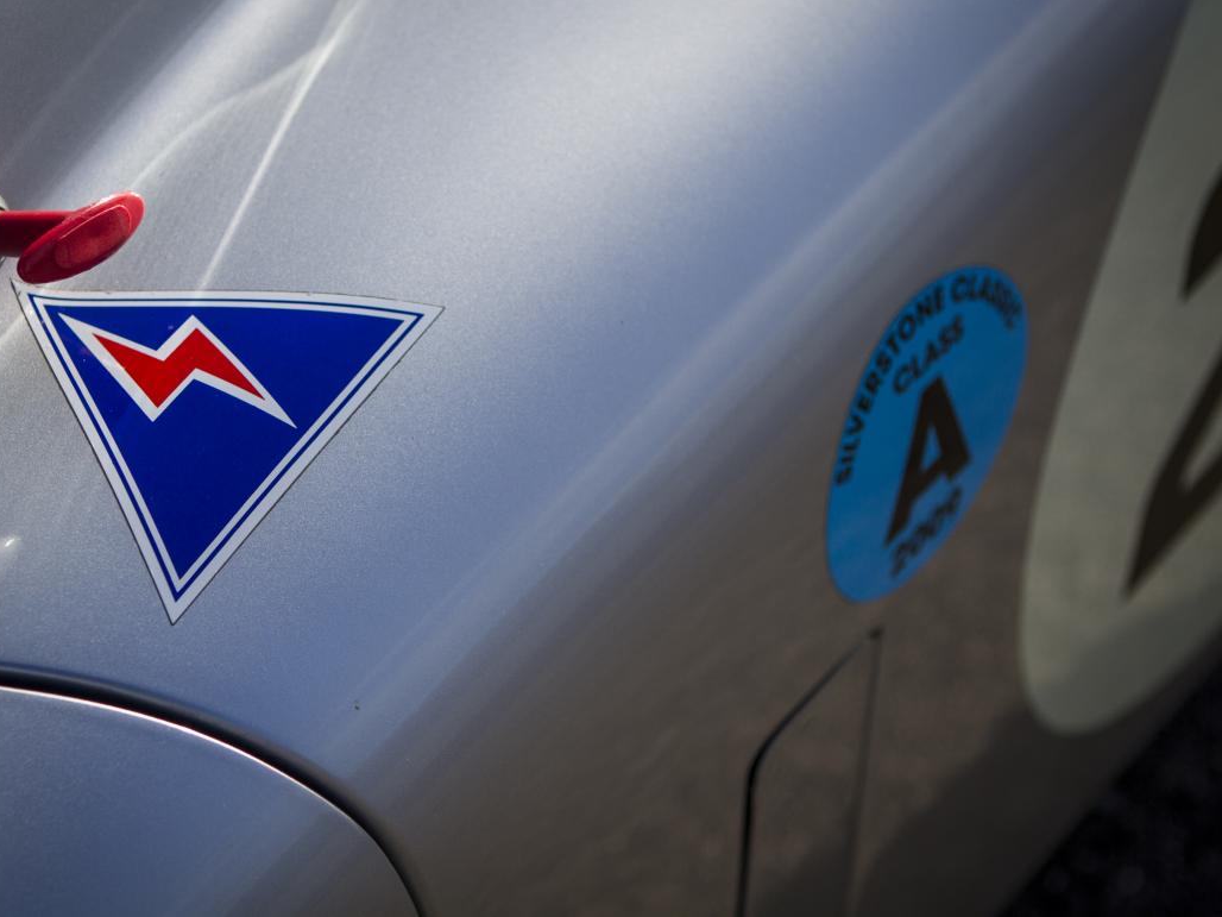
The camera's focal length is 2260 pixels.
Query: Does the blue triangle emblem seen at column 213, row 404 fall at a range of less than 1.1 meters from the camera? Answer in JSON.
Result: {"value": true}
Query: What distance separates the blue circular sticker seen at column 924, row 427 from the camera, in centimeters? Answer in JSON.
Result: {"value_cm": 72}
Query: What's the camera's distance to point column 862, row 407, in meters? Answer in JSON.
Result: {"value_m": 0.69}
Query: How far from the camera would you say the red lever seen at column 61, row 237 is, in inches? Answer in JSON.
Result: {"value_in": 23}
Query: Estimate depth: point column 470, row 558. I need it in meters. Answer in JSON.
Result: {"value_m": 0.62}
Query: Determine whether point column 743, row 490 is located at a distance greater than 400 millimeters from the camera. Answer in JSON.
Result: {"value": true}
